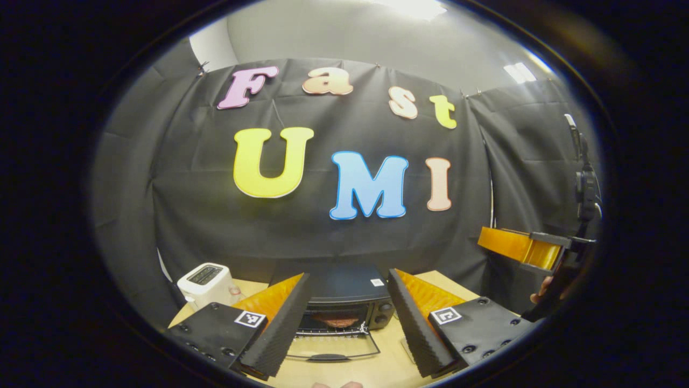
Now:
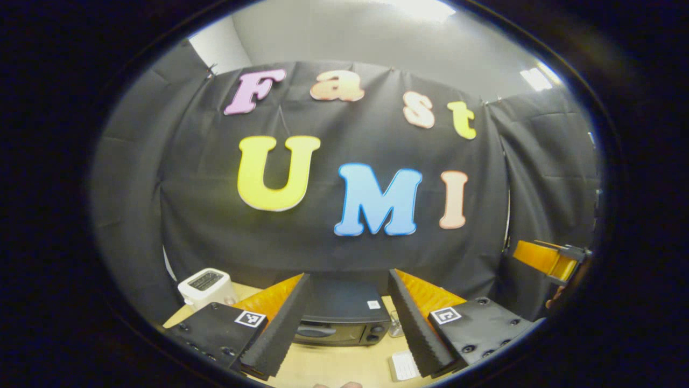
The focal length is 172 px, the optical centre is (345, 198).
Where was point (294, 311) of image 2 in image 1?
on the gripper
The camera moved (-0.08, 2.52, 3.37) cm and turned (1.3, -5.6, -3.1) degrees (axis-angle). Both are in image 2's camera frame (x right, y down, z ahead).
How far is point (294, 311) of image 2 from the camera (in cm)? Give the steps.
Match in image 1: it moves with the camera, so can't triangulate
Depth by eye ≈ 8.9 cm
